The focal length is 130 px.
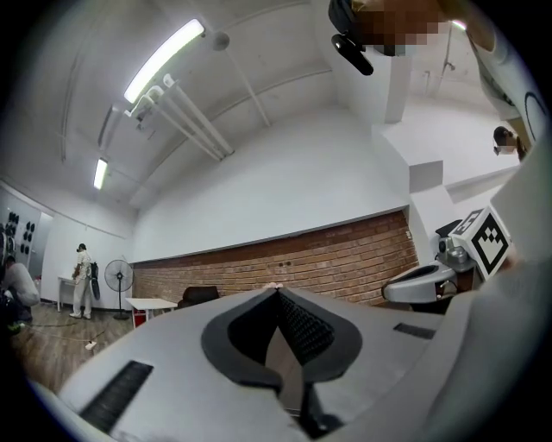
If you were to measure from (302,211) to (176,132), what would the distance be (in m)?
2.313

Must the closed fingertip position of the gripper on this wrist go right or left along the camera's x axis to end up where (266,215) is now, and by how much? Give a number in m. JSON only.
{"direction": "left", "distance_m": 0.099}

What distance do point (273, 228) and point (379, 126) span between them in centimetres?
133.4

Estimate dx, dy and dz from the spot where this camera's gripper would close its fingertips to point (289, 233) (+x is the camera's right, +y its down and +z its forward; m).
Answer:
(0.093, 0.045, 0.936)

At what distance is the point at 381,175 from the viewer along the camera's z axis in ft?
2.917

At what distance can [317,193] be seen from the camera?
1.057 metres

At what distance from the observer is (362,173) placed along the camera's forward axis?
0.959m

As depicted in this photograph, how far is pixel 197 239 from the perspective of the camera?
4.708 feet

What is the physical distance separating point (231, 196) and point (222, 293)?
3.531ft

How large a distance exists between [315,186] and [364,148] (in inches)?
25.78

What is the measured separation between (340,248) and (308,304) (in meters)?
1.040

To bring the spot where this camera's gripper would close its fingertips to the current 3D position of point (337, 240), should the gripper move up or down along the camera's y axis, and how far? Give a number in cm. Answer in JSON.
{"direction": "down", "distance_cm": 10.3}

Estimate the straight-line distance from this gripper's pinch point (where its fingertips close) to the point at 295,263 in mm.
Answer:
1020

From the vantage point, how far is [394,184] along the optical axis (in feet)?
2.706

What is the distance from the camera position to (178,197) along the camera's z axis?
1.992 meters

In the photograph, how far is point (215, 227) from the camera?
4.512 ft

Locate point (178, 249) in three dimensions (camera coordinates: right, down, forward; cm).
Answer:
(-135.9, 38.4, 153.5)

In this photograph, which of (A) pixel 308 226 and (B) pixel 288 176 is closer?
(A) pixel 308 226

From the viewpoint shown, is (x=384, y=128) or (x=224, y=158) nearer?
(x=384, y=128)

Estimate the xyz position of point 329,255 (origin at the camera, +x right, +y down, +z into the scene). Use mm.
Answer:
(422, 273, 993)

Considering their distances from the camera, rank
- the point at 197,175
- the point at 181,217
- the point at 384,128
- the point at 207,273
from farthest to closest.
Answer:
the point at 197,175, the point at 181,217, the point at 207,273, the point at 384,128

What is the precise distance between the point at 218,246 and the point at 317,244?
972 mm

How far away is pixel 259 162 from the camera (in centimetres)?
145.6

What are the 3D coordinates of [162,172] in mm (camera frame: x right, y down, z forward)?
(-2382, -1029, 2095)

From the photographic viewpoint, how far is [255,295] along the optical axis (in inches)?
3.73

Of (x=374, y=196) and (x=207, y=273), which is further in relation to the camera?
(x=207, y=273)

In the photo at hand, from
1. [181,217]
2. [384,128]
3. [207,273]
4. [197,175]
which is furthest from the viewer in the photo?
[197,175]
